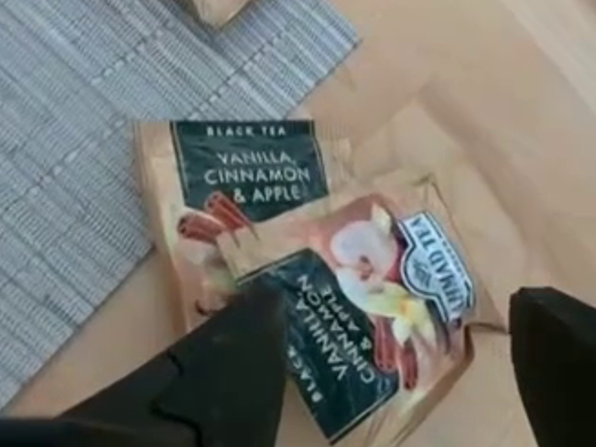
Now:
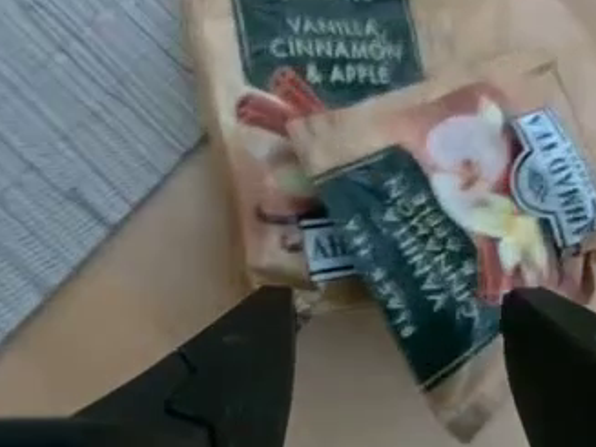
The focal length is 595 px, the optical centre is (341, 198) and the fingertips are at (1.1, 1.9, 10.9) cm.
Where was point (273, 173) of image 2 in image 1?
[208, 275]
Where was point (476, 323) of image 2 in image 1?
[373, 387]
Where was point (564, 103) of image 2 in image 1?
[440, 206]
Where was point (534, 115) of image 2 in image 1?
[416, 218]
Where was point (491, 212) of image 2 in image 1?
[385, 297]
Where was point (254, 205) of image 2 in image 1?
[193, 302]
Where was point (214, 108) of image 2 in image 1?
[160, 226]
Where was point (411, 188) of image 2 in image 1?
[319, 282]
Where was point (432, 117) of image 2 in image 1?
[335, 224]
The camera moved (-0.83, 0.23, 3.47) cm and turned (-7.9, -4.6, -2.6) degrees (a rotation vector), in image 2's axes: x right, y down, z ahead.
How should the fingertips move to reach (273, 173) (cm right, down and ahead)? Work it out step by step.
Same point in image 1: (208, 275)
Lens distortion: small
With the camera's turn undone = (208, 275) rotated by (7.9, 4.6, 2.6) degrees = (257, 187)
Disparity in x = 257 − 273 = -16 px
Pixels from centre = 257 − 341 = -84 px
Depth = (focal length × move right − pixels from centre × move ahead) ÷ disparity = (595 × (-0.83) − (-84) × 3.47) ÷ (-16) = (-493.85 − (-291.48)) ÷ (-16) = -202.37 ÷ (-16) = 12.6 cm
Right of the camera = (x − centre x) × depth ÷ focal length = (273 − 341) × 12.6 ÷ 595 = -1.4 cm
Down from the camera = (y − centre y) × depth ÷ focal length = (173 − 198) × 12.6 ÷ 595 = -0.5 cm
From the fingertips = (right, down, depth) − fingertips = (-1.4, -0.5, 12.6) − (1.1, 1.9, 10.9) = (-2.5, -2.4, 1.7) cm
Between the fingers? no
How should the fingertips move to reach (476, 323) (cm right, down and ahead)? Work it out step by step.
Same point in image 1: (373, 387)
Lens distortion: small
With the camera's turn undone = (373, 387) rotated by (7.9, 4.6, 2.6) degrees = (413, 303)
Disparity in x = 413 − 476 = -63 px
Pixels from centre = 413 − 341 = 72 px
Depth = (focal length × move right − pixels from centre × move ahead) ÷ disparity = (595 × (-0.83) − 72 × 3.47) ÷ (-63) = (-493.85 − 249.84) ÷ (-63) = -743.69 ÷ (-63) = 11.8 cm
Right of the camera = (x − centre x) × depth ÷ focal length = (476 − 341) × 11.8 ÷ 595 = 2.7 cm
Down from the camera = (y − centre y) × depth ÷ focal length = (323 − 198) × 11.8 ÷ 595 = 2.5 cm
From the fingertips = (right, down, depth) − fingertips = (2.7, 2.5, 11.8) − (1.1, 1.9, 10.9) = (1.6, 0.6, 0.9) cm
Between the fingers? maybe
